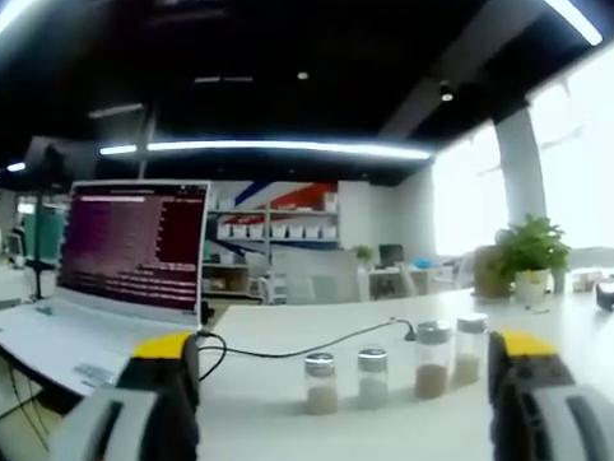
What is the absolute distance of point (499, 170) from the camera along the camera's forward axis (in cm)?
259.5

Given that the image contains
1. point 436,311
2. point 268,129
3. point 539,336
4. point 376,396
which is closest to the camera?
point 376,396

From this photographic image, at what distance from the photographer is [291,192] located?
538.5 centimetres

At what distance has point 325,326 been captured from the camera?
82.4cm

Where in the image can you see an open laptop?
[121,268]

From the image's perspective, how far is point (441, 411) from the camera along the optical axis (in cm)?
28.2

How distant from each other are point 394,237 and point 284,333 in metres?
4.97

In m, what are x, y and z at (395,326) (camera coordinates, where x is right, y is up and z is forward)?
(0.272, -0.309, 0.770)

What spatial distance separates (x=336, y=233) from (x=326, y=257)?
11.978ft

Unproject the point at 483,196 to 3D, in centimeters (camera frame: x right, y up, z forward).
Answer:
(234.7, 44.3, 297.3)

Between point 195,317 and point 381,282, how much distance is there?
3.17 m

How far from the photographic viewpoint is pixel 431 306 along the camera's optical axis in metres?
0.99

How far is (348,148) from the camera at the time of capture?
3.83 meters

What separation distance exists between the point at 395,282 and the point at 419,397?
2.90 metres

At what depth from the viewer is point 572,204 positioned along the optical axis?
5.049ft

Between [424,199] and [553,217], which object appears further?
[424,199]

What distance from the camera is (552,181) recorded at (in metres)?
1.79

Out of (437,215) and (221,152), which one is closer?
(437,215)
